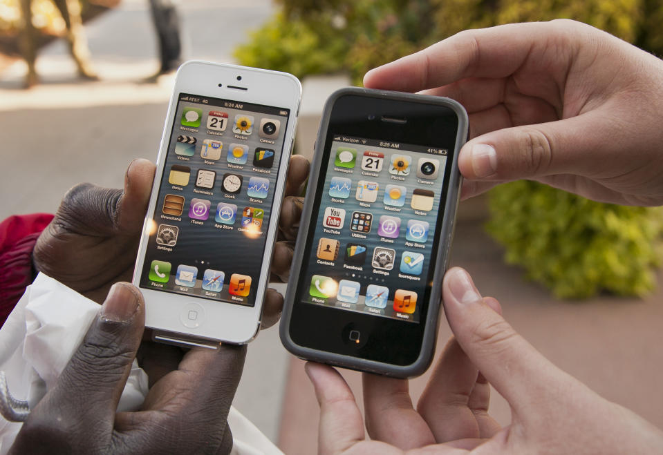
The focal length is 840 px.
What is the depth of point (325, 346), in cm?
35.0
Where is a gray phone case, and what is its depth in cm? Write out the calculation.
Pixel: (439, 259)
Endpoints: (356, 369), (404, 93)
Span in the image = sqrt((404 - 356)^2 + (369 - 93)^2) = 280 px
True span: about 11.6 cm
Depth = focal length * true span / span in the image = 840 * 11.6 / 280 = 34.8 cm
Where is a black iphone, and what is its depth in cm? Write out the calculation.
Pixel: (376, 233)
Endpoints: (351, 367), (401, 94)
Span in the image = sqrt((401 - 351)^2 + (367 - 94)^2) = 278 px
True span: about 11.8 cm
Depth = focal length * true span / span in the image = 840 * 11.8 / 278 = 35.7 cm
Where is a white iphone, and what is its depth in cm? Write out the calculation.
Pixel: (216, 202)
Endpoints: (189, 343), (241, 68)
Span in the image = sqrt((241 - 189)^2 + (343 - 68)^2) = 280 px
True span: about 12.3 cm
Depth = focal length * true span / span in the image = 840 * 12.3 / 280 = 36.9 cm
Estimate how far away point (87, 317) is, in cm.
32.9
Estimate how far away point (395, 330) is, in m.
0.347
